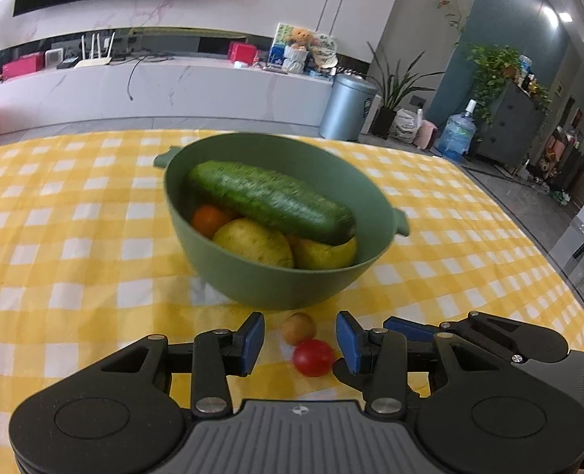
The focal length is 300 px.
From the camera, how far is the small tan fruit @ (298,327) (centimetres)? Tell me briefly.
It's about 21.0 cm away.
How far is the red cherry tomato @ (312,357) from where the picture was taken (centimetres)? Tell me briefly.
It's roughly 19.3 cm from the lens.
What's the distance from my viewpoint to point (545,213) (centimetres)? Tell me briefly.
228.6 cm.
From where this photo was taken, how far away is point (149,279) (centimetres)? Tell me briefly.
The depth is 22.3 cm.
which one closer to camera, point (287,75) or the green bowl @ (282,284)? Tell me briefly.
The green bowl @ (282,284) is closer to the camera.
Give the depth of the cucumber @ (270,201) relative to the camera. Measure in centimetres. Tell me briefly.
The cucumber @ (270,201) sits about 19.5 cm away.
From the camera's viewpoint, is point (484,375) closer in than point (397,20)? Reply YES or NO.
YES.
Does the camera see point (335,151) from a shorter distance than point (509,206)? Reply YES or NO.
YES.
